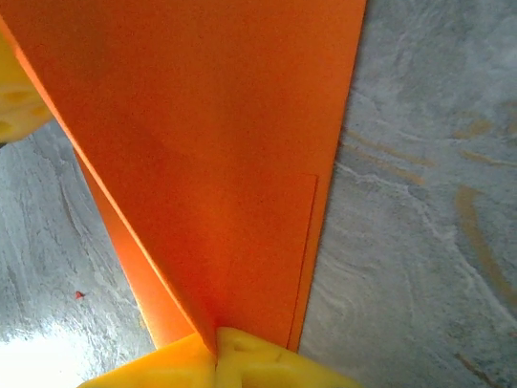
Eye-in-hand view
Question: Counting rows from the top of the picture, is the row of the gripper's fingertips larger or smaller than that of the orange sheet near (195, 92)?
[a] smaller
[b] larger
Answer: [b]

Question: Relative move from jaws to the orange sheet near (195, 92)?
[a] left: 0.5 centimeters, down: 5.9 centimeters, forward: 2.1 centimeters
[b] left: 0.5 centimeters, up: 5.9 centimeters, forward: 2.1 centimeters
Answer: [b]

